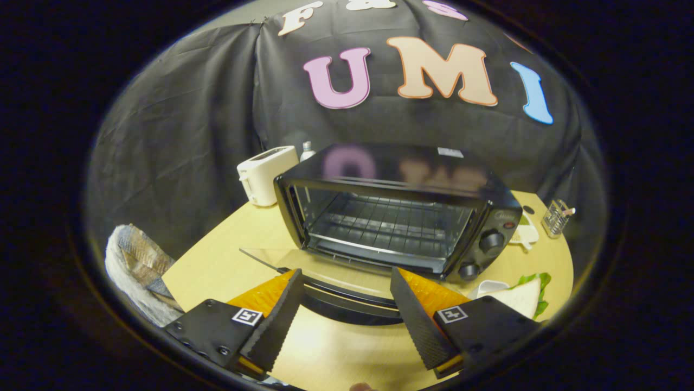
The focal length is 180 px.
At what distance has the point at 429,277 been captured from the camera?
9.48 inches

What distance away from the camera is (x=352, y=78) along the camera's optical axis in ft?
1.649

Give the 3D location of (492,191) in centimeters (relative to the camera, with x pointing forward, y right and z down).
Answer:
(16.2, 16.8, -1.5)

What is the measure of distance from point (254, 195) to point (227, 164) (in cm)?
32.3

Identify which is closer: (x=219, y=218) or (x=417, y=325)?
(x=417, y=325)

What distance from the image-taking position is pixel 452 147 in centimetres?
52.7

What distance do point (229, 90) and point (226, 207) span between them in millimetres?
629

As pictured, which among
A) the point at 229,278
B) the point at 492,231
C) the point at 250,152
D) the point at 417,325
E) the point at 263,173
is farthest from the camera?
the point at 250,152

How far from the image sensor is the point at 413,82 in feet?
1.414

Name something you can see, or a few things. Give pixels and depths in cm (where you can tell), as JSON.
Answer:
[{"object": "tabletop", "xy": [228, 254], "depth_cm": 34.6}, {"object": "black toaster oven", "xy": [398, 212]}, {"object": "sandwich", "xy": [524, 295]}]

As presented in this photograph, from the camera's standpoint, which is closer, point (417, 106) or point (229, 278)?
point (229, 278)

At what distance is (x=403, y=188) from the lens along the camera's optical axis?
17.7 centimetres

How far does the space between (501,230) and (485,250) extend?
0.034 metres

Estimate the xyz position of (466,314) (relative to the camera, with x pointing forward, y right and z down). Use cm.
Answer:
(5.6, 5.7, 6.3)

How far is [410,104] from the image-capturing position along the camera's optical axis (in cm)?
49.7

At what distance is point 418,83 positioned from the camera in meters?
0.426

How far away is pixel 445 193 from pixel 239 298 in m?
0.203

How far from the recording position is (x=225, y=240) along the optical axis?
38.9cm
